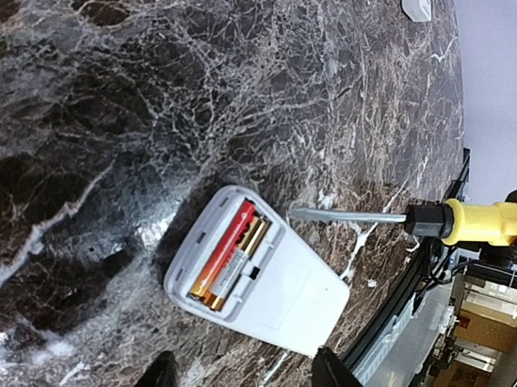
1. After mirroring the image left-to-right, is the white remote control on the right or left side?
left
2. If the gripper closed right now aiming at the white remote control, on which side of the gripper, from the camera's view, would the white remote control be left behind, left or right?
right
